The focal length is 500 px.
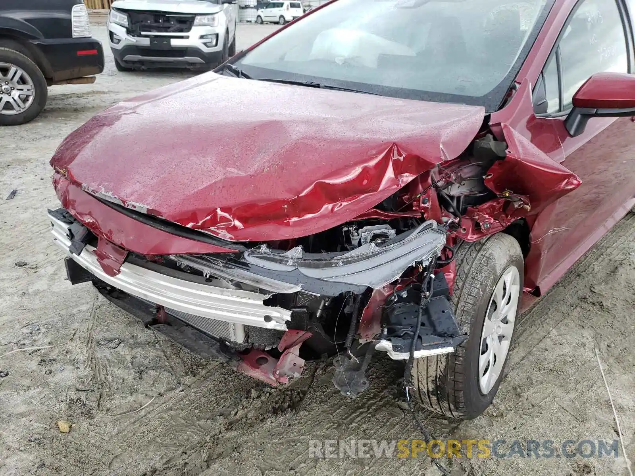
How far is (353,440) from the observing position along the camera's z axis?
2.05m

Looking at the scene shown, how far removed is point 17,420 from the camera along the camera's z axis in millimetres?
2109

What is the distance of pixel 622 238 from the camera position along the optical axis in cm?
383

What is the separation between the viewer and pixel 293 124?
6.29ft

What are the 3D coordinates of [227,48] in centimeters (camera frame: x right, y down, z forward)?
(-159, -336, 886)

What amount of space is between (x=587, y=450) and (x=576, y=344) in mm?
738

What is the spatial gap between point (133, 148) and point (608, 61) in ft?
8.12

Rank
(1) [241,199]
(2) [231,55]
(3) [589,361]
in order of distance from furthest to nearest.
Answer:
(2) [231,55]
(3) [589,361]
(1) [241,199]

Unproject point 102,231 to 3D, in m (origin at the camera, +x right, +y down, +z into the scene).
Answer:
(-0.79, -0.02, 1.83)

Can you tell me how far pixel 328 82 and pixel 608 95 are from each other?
1252 millimetres

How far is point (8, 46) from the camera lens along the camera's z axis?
552 cm

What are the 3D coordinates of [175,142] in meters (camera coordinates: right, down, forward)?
(-0.55, -0.37, 1.92)

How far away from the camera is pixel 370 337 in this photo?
1.69 metres

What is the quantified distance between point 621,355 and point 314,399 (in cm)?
162

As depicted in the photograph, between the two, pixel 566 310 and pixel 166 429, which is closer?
pixel 166 429

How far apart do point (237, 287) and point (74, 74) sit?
5.55m

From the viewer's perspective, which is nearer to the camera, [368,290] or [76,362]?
[368,290]

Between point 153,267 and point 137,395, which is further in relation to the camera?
point 137,395

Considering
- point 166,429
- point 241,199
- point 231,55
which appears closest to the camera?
point 241,199

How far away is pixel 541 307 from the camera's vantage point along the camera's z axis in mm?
2953

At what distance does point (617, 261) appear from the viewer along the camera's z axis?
11.5 feet

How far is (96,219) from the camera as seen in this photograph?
186 centimetres

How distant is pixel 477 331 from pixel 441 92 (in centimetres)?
107
